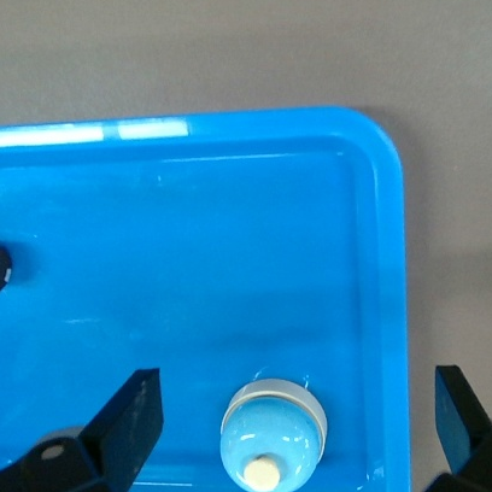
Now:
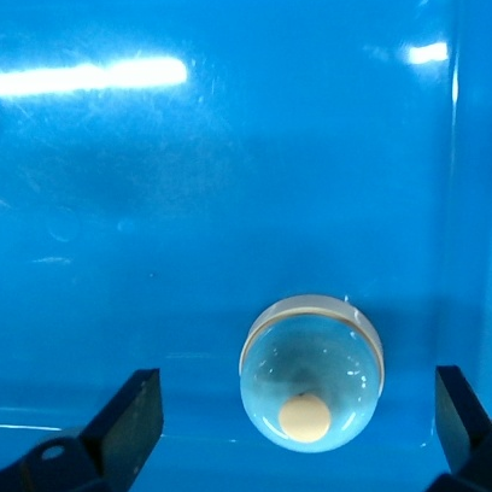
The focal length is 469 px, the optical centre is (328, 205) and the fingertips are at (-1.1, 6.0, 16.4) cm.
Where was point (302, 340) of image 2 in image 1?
[262, 416]
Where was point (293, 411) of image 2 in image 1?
[254, 467]
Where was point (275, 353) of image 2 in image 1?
[244, 425]
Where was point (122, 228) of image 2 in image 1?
[134, 328]
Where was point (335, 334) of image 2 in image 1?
[286, 411]
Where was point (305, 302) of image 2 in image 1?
[267, 386]
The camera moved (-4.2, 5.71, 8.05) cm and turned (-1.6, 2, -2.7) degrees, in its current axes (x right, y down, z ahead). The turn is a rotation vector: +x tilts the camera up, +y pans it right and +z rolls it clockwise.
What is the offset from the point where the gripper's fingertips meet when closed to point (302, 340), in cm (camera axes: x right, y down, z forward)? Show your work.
Same point in image 1: (262, 416)
Lens distortion: small
Corrected for the turn = (262, 416) rotated by (1.6, -2, 2.7) degrees = (237, 398)
Parallax in x = 237 - 302 = -65 px
Pixels from centre = 237 - 328 = -91 px
Depth = (focal length × move right - pixels from centre × move ahead) / parallax = (469 × (-4.2) - (-91) × 8.05) / (-65) = (-1969.8 - (-732.55)) / (-65) = -1237.25 / (-65) = 19.0 cm
Right of the camera = (x - centre x) × depth / focal length = (302 - 328) × 19.0 / 469 = -1.1 cm
Down from the camera = (y - centre y) × depth / focal length = (340 - 205) × 19.0 / 469 = 5.5 cm
Offset = (right, down, depth) - fingertips = (-1.1, 5.5, 19.0) - (-1.1, 6.0, 16.4) = (0.0, -0.5, 2.6) cm
Between the fingers? no
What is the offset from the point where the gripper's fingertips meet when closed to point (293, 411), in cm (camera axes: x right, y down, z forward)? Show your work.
Same point in image 1: (254, 467)
Lens distortion: small
Corrected for the turn = (254, 467) rotated by (1.6, -2, 2.7) degrees = (226, 448)
Parallax in x = 226 - 293 = -67 px
Pixels from centre = 226 - 328 = -102 px
Depth = (focal length × move right - pixels from centre × move ahead) / parallax = (469 × (-4.2) - (-102) × 8.05) / (-67) = (-1969.8 - (-821.1)) / (-67) = -1148.7 / (-67) = 17.1 cm
Right of the camera = (x - centre x) × depth / focal length = (293 - 328) × 17.1 / 469 = -1.3 cm
Down from the camera = (y - centre y) × depth / focal length = (411 - 205) × 17.1 / 469 = 7.5 cm
Offset = (right, down, depth) - fingertips = (-1.3, 7.5, 17.1) - (-1.1, 6.0, 16.4) = (-0.2, 1.5, 0.7) cm
Between the fingers? maybe
